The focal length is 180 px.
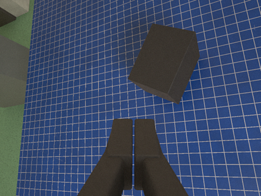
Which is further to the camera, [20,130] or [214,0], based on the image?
[20,130]

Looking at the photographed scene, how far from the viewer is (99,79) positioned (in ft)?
1.202

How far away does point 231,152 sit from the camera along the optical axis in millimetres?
248

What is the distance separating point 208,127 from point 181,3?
0.727 feet

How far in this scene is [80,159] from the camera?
34.6 centimetres

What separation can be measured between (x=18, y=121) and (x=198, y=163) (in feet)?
5.341

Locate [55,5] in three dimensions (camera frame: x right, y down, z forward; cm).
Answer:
(-19.4, -24.0, 47.3)

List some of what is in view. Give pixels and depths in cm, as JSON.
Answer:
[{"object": "block", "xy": [166, 62], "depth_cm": 23.2}]

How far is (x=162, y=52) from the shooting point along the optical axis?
0.237 metres

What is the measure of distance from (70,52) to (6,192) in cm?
154.3

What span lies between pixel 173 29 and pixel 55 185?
1.152ft

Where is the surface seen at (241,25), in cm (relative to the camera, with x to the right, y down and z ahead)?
(16.8, -11.0, 27.6)

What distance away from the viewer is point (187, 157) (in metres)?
0.269

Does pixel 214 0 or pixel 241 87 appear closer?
pixel 241 87

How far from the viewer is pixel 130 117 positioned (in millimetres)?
321

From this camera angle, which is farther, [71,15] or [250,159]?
[71,15]

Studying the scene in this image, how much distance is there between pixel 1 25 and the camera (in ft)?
6.303

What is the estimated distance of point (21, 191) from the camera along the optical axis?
0.391 meters
